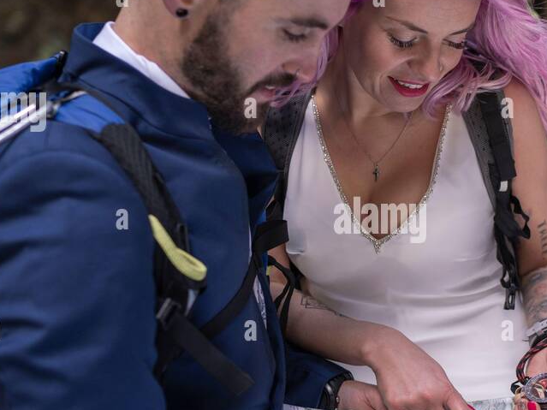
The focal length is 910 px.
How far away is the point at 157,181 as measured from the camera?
125 cm

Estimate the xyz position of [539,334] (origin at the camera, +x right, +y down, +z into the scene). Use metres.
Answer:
(0.60, 0.29, 1.98)

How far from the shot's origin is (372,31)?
203 cm

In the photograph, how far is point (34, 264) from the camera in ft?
3.68

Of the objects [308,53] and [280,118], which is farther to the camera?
[280,118]

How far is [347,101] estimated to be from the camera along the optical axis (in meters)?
2.33

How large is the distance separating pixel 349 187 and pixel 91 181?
1.18 metres

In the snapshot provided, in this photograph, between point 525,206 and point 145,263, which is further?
point 525,206

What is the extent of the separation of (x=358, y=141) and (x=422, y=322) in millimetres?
488

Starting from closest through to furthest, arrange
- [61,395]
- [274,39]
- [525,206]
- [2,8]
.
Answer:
[61,395] < [274,39] < [525,206] < [2,8]

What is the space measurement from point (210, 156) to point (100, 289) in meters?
0.33

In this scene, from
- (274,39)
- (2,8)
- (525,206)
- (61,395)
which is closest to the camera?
(61,395)

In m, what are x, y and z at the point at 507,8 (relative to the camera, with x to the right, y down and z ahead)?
(0.54, -0.45, 2.09)

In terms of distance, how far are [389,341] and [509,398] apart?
0.29 metres

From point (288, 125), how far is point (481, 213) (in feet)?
1.72

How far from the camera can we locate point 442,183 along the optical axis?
220cm

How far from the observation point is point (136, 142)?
4.08 ft

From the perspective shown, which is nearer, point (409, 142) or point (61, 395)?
point (61, 395)

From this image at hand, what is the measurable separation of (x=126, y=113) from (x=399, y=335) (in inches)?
35.7

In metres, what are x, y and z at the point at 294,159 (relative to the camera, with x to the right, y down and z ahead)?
(0.05, -0.11, 2.27)

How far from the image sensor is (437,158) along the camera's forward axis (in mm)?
2229

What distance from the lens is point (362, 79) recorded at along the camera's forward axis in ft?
7.01

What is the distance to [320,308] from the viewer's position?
7.17ft
